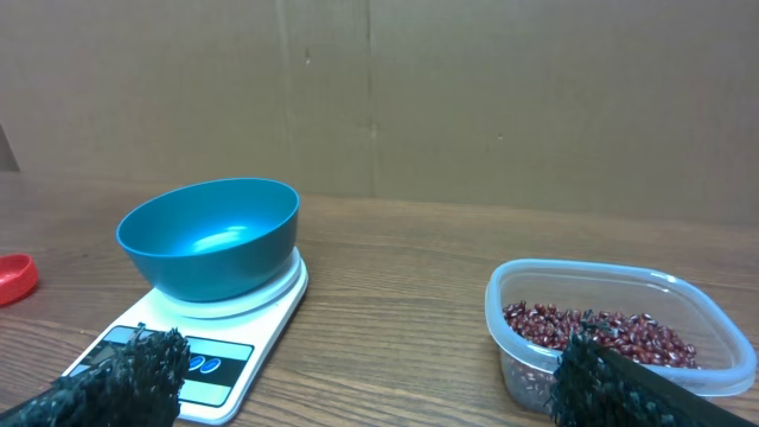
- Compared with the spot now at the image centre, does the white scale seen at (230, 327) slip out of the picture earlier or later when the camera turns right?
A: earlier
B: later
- A
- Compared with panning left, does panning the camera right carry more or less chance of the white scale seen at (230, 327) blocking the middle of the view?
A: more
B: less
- B
